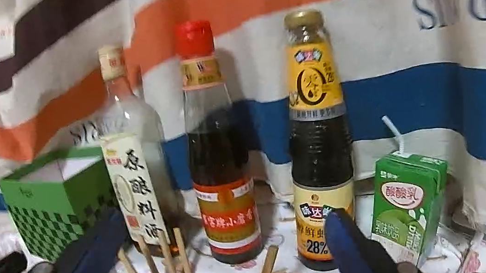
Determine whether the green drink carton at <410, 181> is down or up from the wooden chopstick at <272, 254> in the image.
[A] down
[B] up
[B] up
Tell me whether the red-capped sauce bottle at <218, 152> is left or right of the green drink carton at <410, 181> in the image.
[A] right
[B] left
[B] left
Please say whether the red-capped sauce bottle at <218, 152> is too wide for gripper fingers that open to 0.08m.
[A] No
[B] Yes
[A] No
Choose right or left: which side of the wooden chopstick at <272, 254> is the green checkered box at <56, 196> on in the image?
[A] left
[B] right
[A] left
